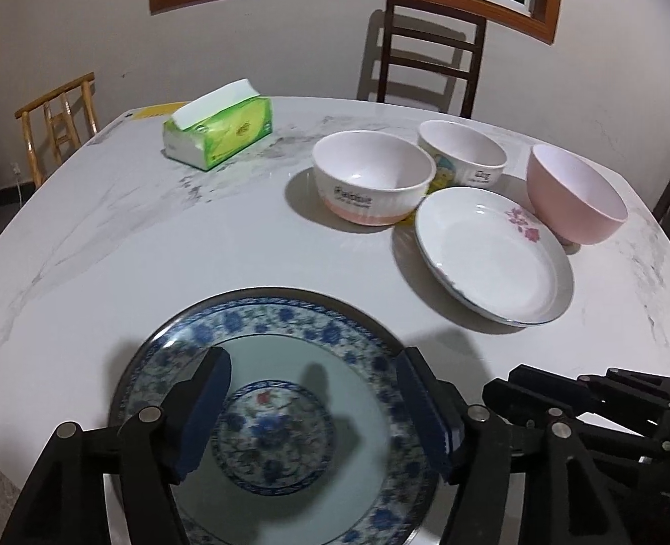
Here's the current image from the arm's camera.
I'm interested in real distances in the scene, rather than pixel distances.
how far between the spot at pixel (562,347) and the spot at pixel (108,112)
About 162.8 cm
The spot at pixel (218,186) is further than the spot at pixel (299,512) by how much?
About 19.9 cm
What's the camera's distance to the spot at pixel (199,515)?
About 12.4 cm
Which object, the spot at pixel (309,419) or the spot at pixel (108,112), has more distance to the camera?
The spot at pixel (108,112)
Let me know the depth of the spot at pixel (562,347).
About 22.1 cm
Calculate the distance from the spot at pixel (199,515) to the spot at pixel (309,419).
About 9.3 cm
From the camera, how far is the spot at pixel (78,154)?
About 41.7 cm
Now find how far the spot at pixel (299,512) is from the spot at pixel (78,154).
About 66.7 cm
